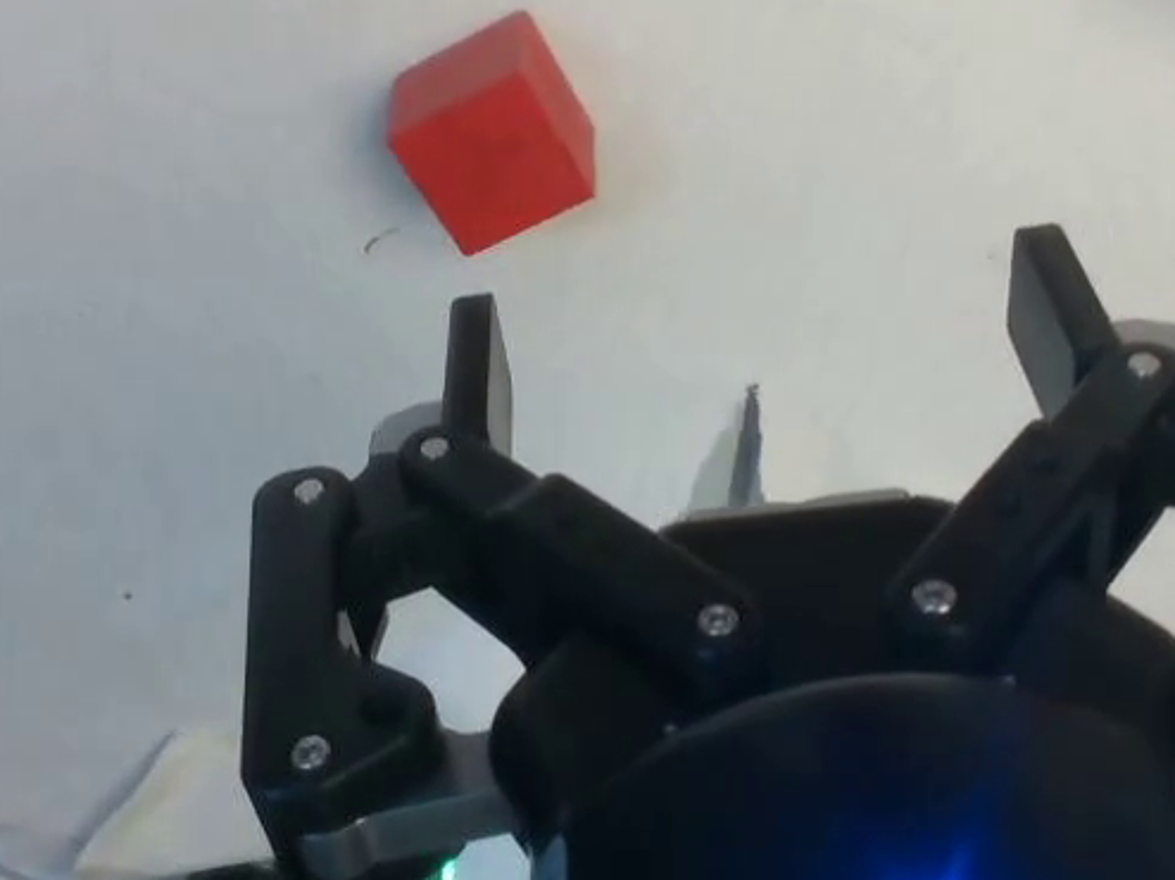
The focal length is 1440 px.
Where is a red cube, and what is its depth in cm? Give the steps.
Location: (491, 134)
Endpoints: (444, 51), (540, 221)
Span in the image = sqrt((540 - 444)^2 + (221 - 51)^2) = 195 px
Real span ≈ 6.5 cm
Distance = focal length * real span / span in the image = 1440 * 6.5 / 195 = 48.0 cm
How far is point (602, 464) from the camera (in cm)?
59.3
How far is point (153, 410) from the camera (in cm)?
57.7
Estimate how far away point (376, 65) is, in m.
0.488
